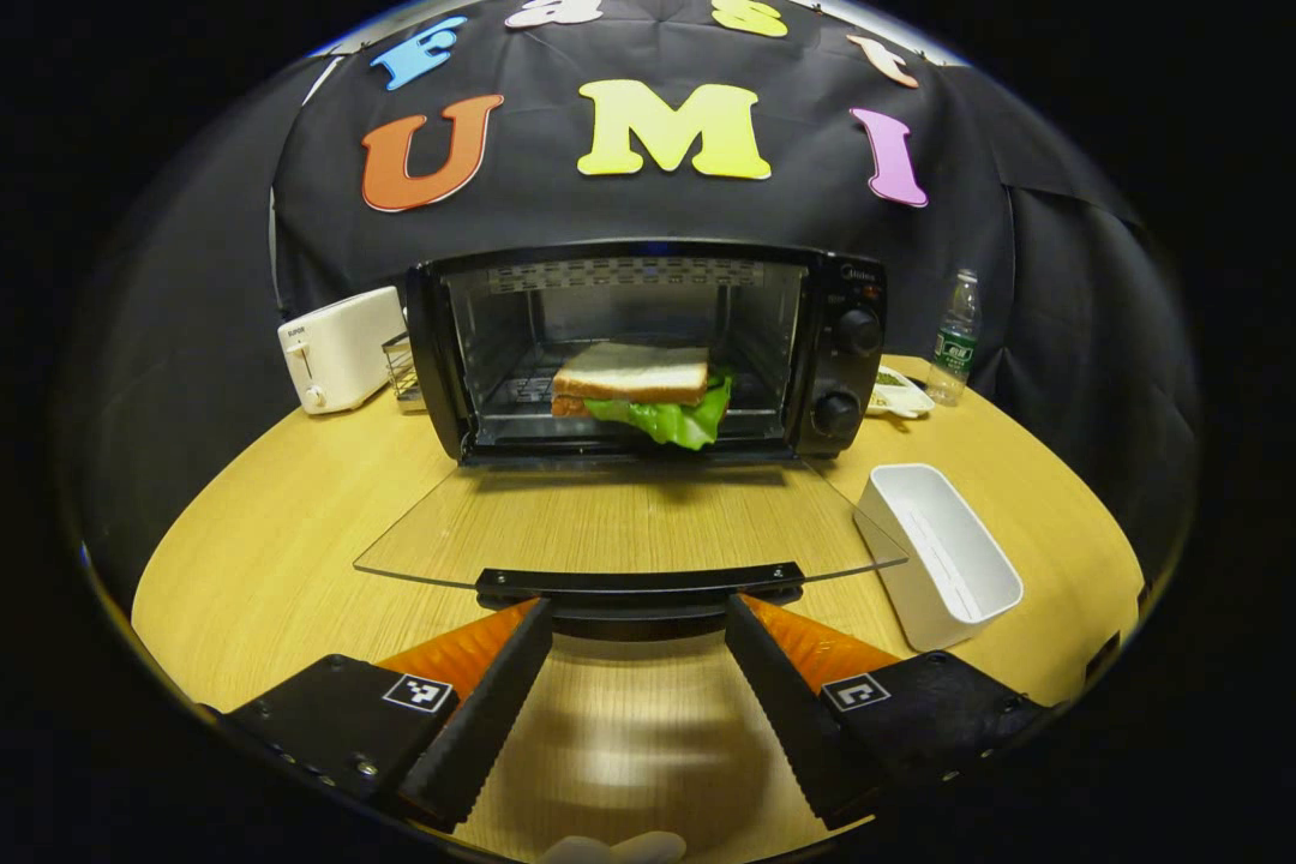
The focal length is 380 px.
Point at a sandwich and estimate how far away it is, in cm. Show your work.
Pixel: (651, 388)
Opposite edges: (558, 372), (726, 404)
Apparent span = √((726 - 558)² + (404 - 372)²) = 171 px
Real span ≈ 12.3 cm
Depth = focal length × real span / apparent span = 380 × 12.3 / 171 = 27.3 cm
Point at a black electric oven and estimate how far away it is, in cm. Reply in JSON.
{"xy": [773, 304], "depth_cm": 26.1}
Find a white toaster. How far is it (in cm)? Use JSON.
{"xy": [330, 340], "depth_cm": 34.1}
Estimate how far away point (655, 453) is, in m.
0.30
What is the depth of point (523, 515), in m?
0.28
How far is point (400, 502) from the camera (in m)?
0.28
